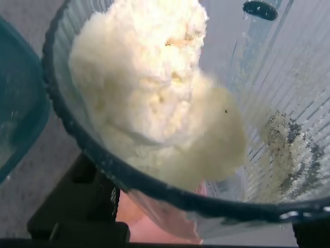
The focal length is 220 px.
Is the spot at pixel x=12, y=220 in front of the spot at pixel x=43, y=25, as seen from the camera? yes
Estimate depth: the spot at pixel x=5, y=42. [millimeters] 180
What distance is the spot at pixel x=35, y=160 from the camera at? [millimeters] 216
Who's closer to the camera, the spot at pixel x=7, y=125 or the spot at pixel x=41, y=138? spot at pixel x=7, y=125
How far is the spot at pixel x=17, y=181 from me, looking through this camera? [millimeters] 201
